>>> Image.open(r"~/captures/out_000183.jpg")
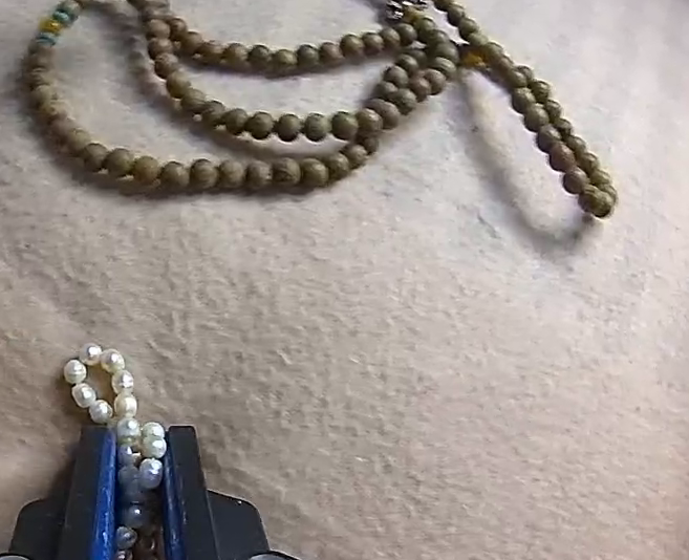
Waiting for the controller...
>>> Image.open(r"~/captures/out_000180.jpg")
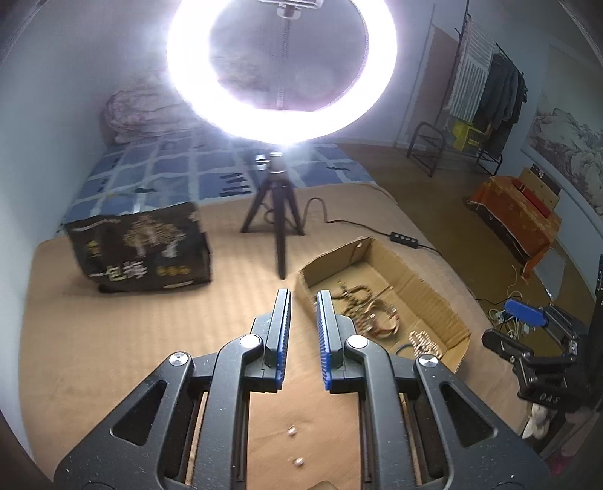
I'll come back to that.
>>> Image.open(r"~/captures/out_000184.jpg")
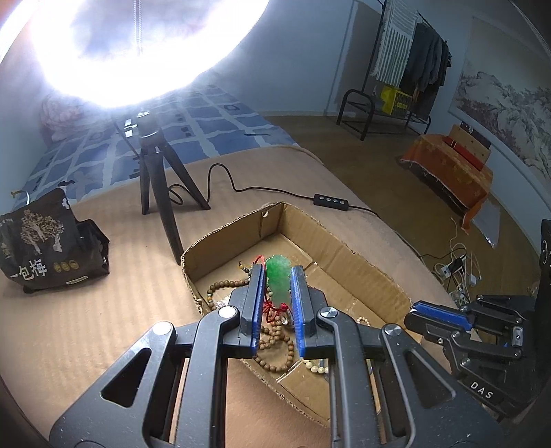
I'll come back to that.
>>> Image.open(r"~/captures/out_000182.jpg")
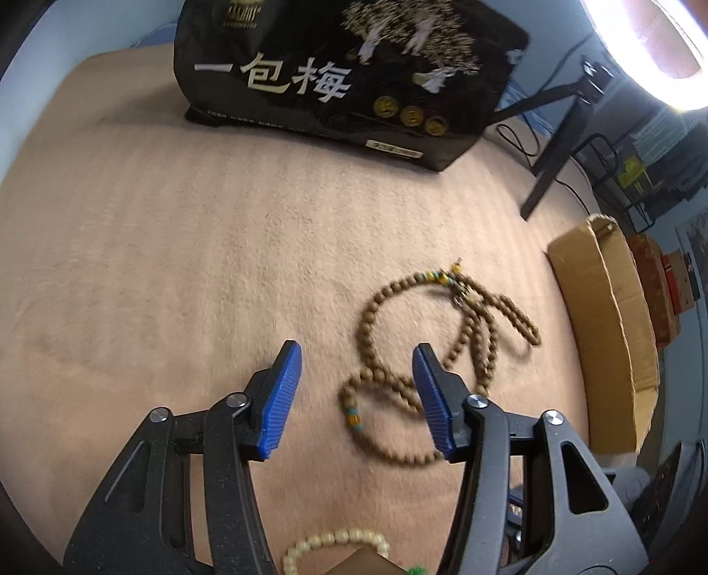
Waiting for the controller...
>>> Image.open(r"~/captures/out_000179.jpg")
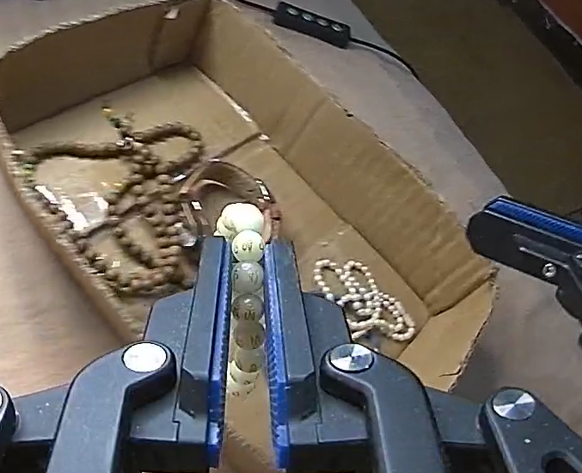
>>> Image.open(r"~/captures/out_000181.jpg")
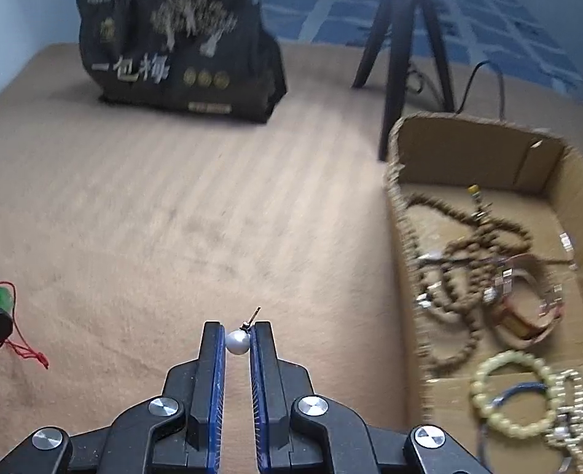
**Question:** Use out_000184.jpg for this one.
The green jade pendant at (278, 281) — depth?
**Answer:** about 11.6 centimeters

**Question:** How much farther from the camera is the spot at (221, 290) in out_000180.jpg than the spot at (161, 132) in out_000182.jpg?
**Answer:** 19.9 centimeters

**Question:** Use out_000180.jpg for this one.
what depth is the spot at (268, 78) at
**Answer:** about 21.9 centimeters

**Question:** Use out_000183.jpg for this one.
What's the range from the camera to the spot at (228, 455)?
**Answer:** about 11.7 centimeters

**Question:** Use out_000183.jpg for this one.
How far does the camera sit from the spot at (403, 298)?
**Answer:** about 14.1 centimeters

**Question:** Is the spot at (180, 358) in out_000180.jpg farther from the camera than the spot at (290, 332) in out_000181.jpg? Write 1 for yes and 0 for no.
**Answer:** 0

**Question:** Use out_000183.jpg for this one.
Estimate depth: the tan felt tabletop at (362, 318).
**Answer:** about 13.7 centimeters

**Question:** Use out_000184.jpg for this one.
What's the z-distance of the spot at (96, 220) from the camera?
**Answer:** about 28.4 centimeters

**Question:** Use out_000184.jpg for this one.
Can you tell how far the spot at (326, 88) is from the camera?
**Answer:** about 166.3 centimeters

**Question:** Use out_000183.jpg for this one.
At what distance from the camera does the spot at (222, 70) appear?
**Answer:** about 16.1 centimeters

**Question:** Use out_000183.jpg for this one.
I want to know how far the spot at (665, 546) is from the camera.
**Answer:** about 13.0 centimeters

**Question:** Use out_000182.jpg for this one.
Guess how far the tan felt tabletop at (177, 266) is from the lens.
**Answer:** about 12.4 centimeters

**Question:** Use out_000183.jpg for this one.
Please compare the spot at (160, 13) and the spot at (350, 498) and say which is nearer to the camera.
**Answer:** the spot at (350, 498)

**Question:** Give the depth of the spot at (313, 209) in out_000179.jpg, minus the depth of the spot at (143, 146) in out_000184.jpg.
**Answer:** 12.9 centimeters

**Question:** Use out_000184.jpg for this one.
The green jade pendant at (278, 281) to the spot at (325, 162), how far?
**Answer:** about 119.9 centimeters

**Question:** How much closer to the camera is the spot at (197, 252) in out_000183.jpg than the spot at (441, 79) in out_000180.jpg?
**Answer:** 136.8 centimeters

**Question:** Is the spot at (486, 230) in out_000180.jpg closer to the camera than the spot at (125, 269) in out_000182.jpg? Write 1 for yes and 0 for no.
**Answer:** 0

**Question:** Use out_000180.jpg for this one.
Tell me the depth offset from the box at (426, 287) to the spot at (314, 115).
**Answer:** about -7.4 centimeters

